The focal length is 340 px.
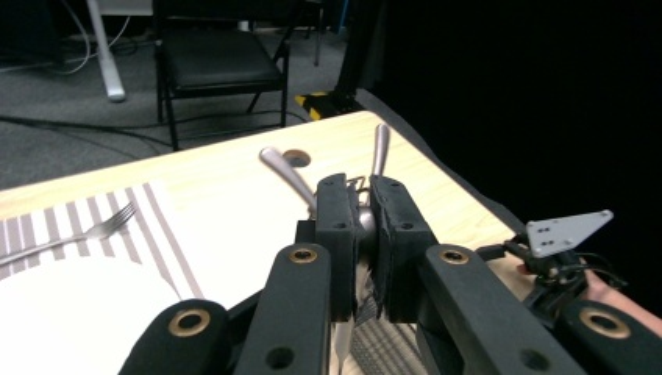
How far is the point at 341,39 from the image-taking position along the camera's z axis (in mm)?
2692

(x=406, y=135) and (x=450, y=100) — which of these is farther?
(x=406, y=135)

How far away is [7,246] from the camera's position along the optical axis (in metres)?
0.381

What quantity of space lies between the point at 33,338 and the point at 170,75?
97.8cm

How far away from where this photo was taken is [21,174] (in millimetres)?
1244

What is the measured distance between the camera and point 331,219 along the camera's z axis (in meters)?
0.083

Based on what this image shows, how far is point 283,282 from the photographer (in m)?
0.063

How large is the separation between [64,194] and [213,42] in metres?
1.025

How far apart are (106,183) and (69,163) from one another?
1.112 meters

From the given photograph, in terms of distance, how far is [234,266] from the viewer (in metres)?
0.420

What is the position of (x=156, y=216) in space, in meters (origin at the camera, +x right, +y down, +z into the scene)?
(-0.232, 0.038, 0.448)

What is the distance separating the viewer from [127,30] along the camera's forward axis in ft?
6.734

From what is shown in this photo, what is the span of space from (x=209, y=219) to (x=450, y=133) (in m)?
1.228

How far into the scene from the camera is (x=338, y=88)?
184.7 cm

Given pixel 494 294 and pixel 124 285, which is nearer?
pixel 494 294

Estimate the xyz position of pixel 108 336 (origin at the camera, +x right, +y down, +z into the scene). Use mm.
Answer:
(-219, 146, 330)

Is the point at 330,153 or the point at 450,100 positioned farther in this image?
the point at 450,100

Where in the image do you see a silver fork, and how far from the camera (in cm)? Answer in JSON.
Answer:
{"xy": [74, 238], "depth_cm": 39.9}
